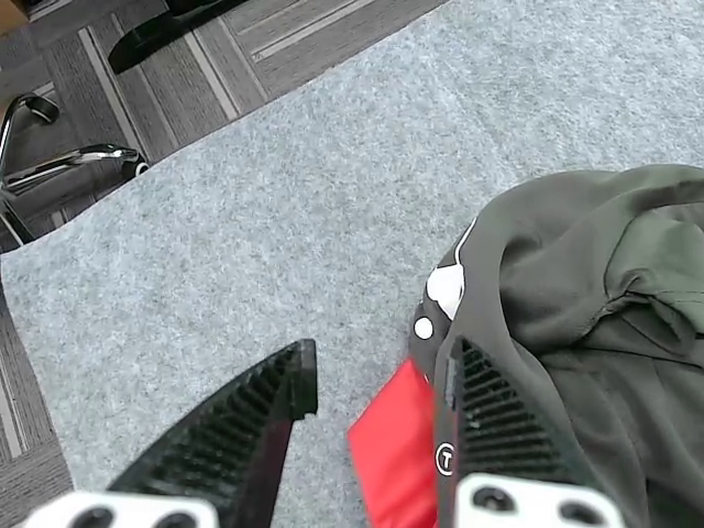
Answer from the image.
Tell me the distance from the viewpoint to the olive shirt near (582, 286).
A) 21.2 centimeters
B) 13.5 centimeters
A)
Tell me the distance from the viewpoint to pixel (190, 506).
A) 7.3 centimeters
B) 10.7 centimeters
A)
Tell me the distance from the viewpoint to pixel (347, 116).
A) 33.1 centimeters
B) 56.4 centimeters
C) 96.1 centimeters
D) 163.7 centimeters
A)
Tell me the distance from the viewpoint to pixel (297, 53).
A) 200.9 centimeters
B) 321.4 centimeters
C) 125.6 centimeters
C)
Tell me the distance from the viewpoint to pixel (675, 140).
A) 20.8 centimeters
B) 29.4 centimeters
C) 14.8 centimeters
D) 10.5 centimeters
B)
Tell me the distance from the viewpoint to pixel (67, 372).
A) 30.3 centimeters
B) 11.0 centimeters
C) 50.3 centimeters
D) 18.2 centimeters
A)
